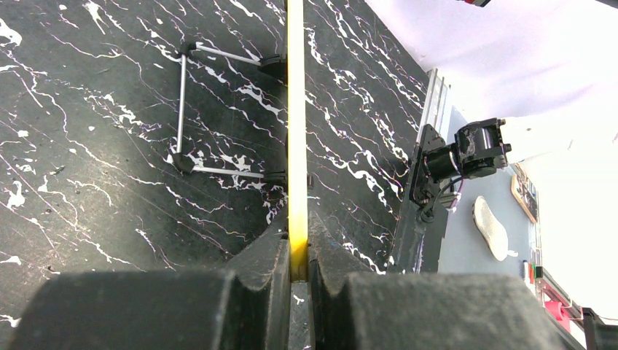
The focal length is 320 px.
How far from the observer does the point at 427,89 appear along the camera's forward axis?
2.351 ft

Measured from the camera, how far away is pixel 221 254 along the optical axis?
0.332 meters

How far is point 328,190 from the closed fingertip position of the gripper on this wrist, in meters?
0.300

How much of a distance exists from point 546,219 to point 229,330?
1223mm

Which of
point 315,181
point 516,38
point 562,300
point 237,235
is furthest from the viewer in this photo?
point 562,300

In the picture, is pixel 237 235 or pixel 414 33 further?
pixel 414 33

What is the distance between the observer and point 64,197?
26.2 centimetres

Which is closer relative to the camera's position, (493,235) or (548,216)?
(493,235)

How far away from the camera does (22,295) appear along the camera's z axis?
232mm

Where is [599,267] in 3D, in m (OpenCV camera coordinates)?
(0.841, 0.255, 0.884)

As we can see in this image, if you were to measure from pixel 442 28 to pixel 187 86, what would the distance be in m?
0.572

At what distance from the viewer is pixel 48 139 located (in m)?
0.266

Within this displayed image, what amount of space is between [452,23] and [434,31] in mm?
38

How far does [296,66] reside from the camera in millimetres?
120

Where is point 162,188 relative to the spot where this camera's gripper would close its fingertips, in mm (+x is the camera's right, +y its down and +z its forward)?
(-137, -8, 163)

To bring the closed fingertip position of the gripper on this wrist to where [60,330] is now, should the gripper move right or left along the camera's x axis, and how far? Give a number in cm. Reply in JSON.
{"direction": "left", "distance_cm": 2.0}

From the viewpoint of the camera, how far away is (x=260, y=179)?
38.5 cm

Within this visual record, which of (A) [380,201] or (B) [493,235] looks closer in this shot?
(A) [380,201]

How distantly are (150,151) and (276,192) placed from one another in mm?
151

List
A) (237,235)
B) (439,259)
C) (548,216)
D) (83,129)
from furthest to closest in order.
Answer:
(548,216)
(439,259)
(237,235)
(83,129)

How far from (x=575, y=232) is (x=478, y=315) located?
122.0 cm

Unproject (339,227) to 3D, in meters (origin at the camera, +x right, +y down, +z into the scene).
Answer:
(0.050, 0.068, 0.442)

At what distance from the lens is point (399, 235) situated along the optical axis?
517 mm

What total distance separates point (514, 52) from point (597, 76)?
178mm

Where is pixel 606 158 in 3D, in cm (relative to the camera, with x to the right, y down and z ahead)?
(87.3, -5.7, 89.4)

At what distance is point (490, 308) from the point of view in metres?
0.030

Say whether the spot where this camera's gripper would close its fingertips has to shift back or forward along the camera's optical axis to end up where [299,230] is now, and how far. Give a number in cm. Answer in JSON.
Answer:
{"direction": "back", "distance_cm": 4.5}
